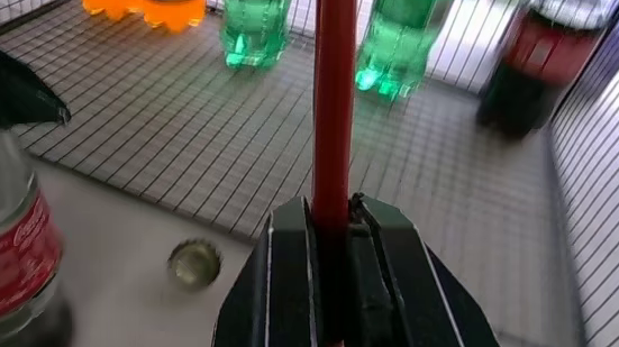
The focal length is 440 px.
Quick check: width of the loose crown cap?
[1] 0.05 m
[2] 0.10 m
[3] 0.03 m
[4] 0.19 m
[3] 0.03 m
